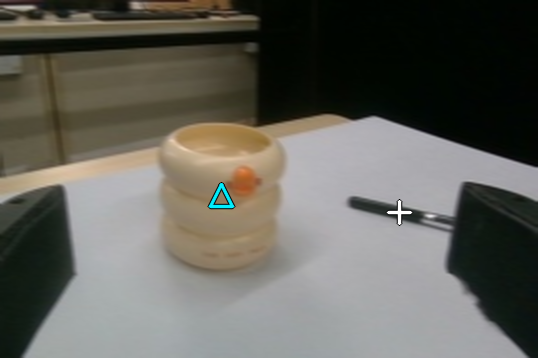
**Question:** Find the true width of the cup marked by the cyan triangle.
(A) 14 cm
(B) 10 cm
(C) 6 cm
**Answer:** B

